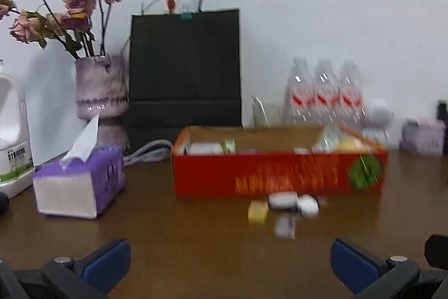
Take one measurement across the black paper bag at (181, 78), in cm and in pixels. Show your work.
True span ≈ 24.3 cm
Endpoints: (129, 80), (240, 77)
Apparent span = √((240 − 129)² + (80 − 77)²) = 111 px
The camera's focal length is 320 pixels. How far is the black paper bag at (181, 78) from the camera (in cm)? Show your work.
Depth = focal length × true span ÷ apparent span = 320 × 24.3 ÷ 111 = 70.1 cm
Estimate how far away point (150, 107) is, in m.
0.668
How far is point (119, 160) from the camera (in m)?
0.478
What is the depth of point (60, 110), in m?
0.795
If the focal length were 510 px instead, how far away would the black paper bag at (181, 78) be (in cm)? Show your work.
Depth = focal length × true span ÷ apparent span = 510 × 24.3 ÷ 111 = 111.6 cm
